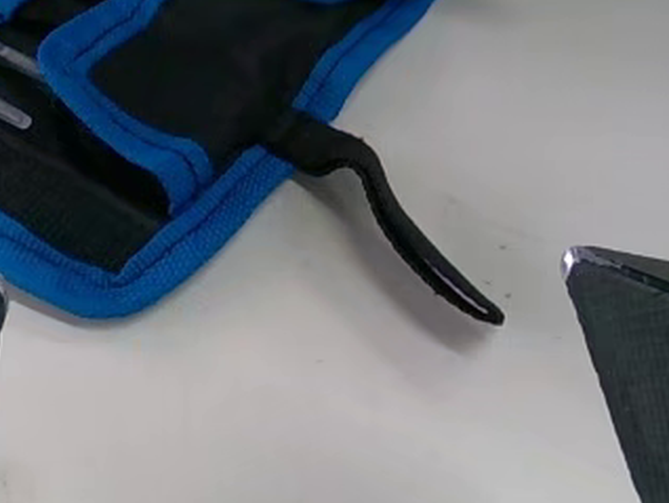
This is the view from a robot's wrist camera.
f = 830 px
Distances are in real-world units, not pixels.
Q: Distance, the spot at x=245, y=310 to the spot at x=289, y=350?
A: 12 millimetres.
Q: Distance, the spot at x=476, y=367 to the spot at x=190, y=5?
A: 113 millimetres.
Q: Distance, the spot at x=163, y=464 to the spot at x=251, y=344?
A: 29 millimetres.
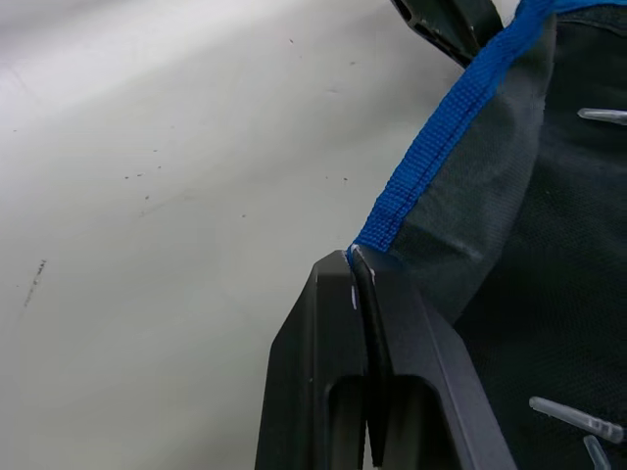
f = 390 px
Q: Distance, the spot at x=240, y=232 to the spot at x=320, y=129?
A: 52 millimetres.
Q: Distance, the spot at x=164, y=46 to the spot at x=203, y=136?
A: 55 millimetres.
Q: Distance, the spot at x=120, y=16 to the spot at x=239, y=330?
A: 159 millimetres.
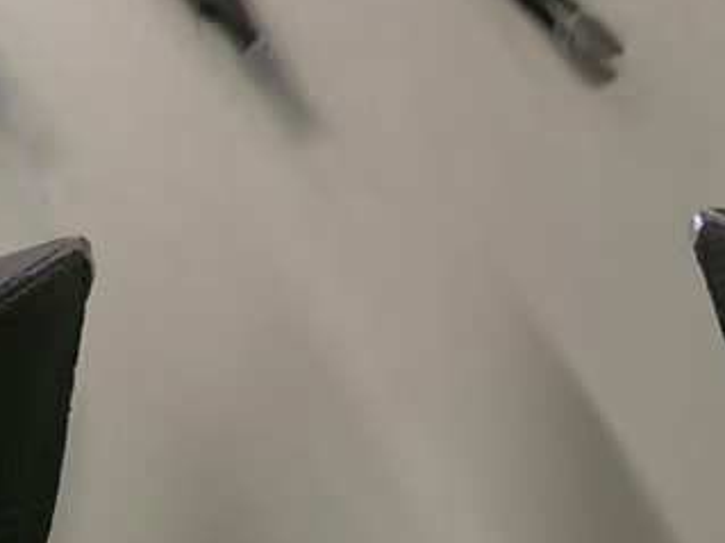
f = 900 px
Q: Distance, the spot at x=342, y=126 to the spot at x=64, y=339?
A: 82 millimetres.
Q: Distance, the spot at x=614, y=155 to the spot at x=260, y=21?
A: 73 millimetres.
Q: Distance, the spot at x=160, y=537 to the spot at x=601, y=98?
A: 112 millimetres.
